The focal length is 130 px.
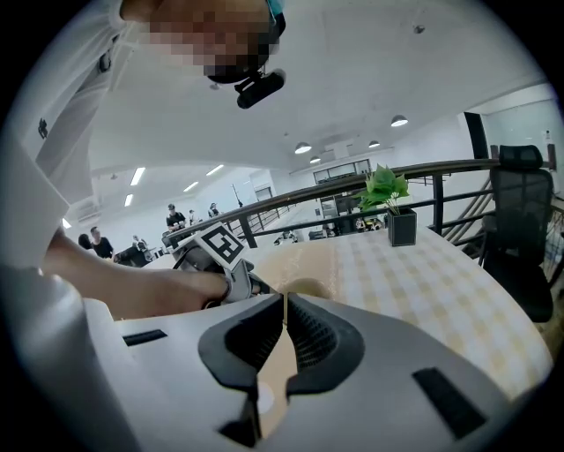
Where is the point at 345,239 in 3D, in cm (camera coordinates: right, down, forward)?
(27.6, 5.8, 57.4)

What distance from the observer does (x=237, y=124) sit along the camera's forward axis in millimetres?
2416

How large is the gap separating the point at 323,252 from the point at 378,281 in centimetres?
24.8

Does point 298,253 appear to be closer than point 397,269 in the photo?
No

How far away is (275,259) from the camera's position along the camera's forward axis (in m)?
0.583

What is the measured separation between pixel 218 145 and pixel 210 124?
0.516m

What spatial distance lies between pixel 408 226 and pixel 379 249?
130 mm

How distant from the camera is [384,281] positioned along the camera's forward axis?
0.285m

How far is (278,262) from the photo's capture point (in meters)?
0.555

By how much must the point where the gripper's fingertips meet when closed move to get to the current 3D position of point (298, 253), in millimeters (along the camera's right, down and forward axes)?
(64, 65, 472)

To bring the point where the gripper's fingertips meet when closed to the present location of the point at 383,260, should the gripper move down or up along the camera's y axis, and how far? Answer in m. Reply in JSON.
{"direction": "down", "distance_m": 0.054}

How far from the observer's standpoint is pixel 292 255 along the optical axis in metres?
0.580

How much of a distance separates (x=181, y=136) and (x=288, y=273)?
2.755 metres

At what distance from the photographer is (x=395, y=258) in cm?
34.5

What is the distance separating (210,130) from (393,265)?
316.8 centimetres

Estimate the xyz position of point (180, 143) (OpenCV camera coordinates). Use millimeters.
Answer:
(-1822, -1448, 1718)

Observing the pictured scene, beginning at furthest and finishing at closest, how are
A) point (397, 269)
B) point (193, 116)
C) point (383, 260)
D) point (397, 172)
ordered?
point (193, 116) > point (397, 172) > point (383, 260) > point (397, 269)

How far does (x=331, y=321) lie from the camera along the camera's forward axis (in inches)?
2.37

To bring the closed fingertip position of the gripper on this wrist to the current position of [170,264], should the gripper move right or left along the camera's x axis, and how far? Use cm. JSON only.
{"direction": "left", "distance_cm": 107.6}

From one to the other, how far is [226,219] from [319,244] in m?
0.780

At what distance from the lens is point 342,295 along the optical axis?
0.978 feet

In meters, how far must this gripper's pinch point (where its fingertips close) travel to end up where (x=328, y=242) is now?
0.540

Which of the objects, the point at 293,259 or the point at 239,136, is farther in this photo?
the point at 239,136

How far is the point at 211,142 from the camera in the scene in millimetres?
2230

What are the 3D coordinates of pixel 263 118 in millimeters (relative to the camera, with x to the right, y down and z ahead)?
(-534, -2592, 2645)

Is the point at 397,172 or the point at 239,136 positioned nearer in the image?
the point at 397,172

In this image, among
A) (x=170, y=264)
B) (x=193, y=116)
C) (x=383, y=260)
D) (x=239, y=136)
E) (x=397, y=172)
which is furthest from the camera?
(x=239, y=136)
